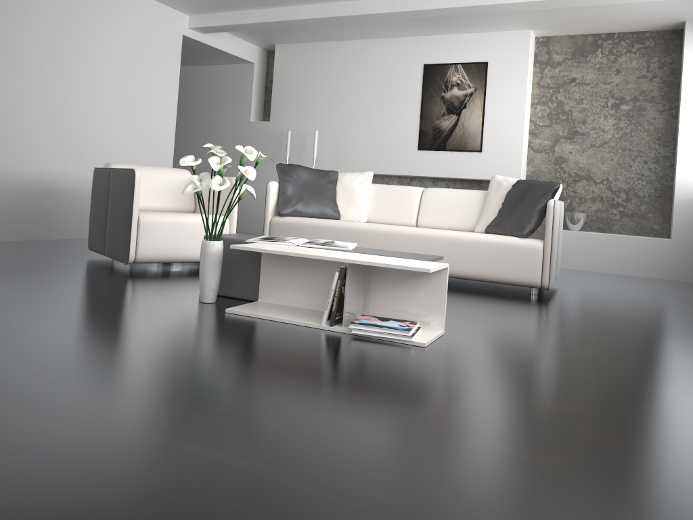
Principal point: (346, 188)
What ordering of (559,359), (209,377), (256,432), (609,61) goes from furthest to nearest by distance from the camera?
(609,61) > (559,359) > (209,377) > (256,432)

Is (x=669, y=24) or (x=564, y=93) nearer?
(x=669, y=24)

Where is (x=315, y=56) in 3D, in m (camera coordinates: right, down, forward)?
(-0.39, -1.67, 7.56)

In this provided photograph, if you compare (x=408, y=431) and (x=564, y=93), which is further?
(x=564, y=93)

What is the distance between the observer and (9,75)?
4929 millimetres

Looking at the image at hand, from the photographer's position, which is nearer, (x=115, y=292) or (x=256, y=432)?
(x=256, y=432)

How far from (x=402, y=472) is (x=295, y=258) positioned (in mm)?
1745

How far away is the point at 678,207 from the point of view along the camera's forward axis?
18.7 ft

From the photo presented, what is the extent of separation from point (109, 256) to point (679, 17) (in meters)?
5.47

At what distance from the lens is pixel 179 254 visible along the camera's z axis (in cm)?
396

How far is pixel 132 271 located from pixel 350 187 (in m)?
2.00

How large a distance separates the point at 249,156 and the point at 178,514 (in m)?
1.97

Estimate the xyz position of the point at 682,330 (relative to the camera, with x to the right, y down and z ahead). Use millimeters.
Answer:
(1774, 751, 3146)

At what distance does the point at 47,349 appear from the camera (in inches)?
78.7

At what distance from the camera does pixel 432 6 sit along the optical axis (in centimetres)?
550

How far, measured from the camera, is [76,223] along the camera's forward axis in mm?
5600

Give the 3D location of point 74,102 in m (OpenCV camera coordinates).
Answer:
(-2.51, -0.79, 5.50)

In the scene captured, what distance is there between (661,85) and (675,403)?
197 inches

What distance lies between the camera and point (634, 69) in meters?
6.19

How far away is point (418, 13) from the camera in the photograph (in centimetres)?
567

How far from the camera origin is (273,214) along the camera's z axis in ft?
16.0

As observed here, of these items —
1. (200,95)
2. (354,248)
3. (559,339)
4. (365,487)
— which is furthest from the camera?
(200,95)

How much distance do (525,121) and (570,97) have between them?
57 cm
